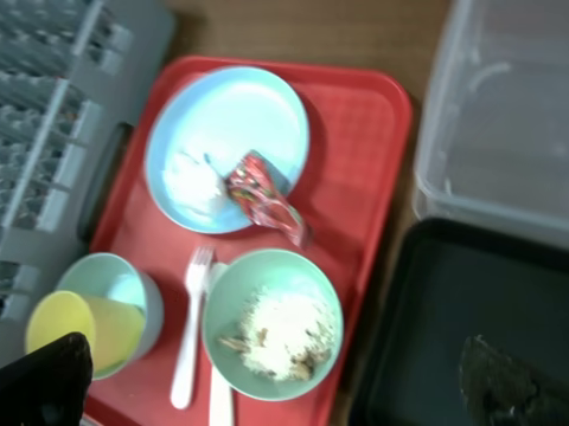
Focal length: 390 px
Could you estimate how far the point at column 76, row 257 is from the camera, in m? Close to 0.430 m.
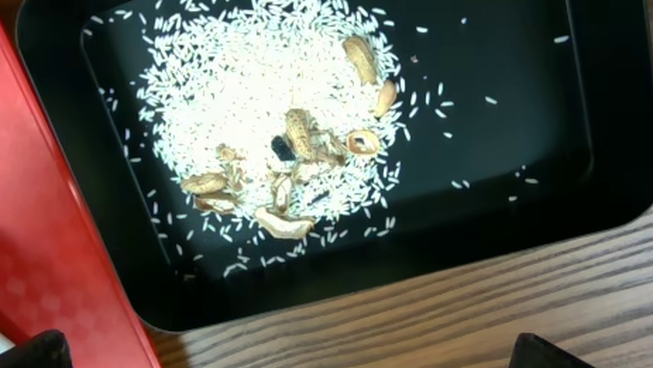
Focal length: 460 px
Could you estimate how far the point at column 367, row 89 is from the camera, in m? Close to 0.242 m.
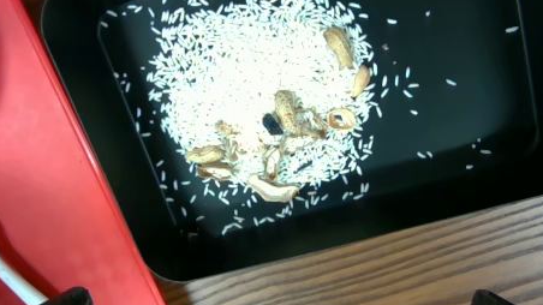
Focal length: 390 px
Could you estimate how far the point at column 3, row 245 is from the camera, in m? Close to 0.302 m.
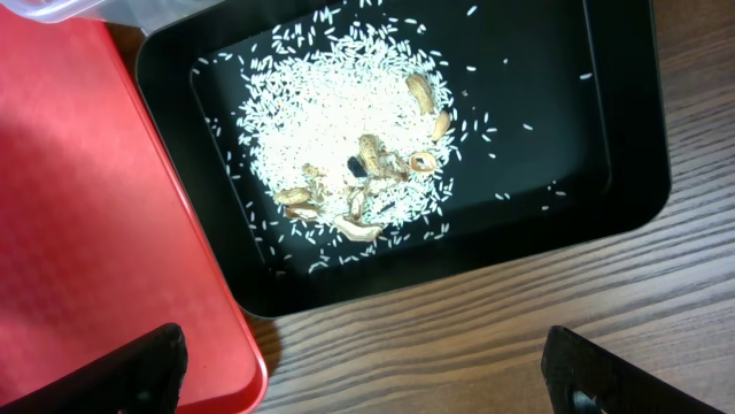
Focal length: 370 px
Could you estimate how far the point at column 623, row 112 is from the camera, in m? Close to 0.215 m.
